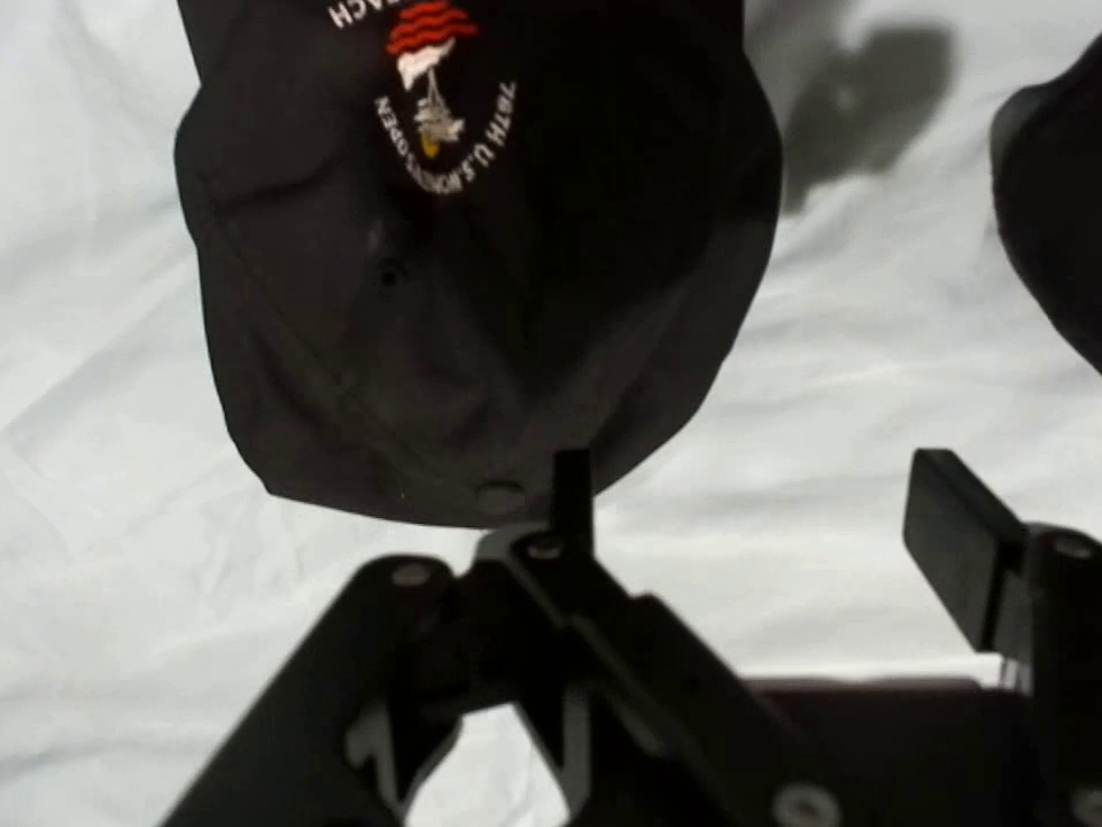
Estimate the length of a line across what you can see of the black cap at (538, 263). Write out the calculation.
True span ≈ 16.8 cm
Edges: (200, 263), (766, 263)
Span in the image = 766 - 200 = 566 px
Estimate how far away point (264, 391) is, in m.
0.258
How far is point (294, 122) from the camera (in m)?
0.225
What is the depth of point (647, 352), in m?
0.230
